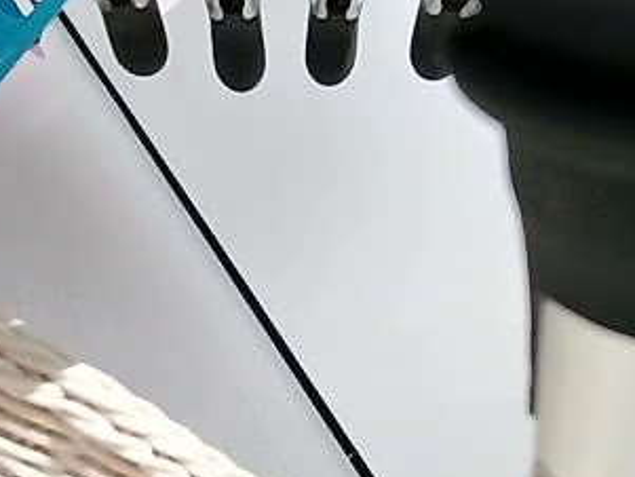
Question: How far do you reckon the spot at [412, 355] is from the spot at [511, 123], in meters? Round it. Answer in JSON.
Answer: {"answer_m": 1.58}

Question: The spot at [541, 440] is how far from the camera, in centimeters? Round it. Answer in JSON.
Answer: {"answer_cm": 8}

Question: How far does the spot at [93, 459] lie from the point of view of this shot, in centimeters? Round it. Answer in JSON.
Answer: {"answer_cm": 15}

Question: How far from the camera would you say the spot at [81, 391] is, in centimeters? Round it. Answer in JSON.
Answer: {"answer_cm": 15}

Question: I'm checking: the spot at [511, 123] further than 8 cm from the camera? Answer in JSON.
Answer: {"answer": false}

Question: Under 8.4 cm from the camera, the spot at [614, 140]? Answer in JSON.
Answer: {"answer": true}

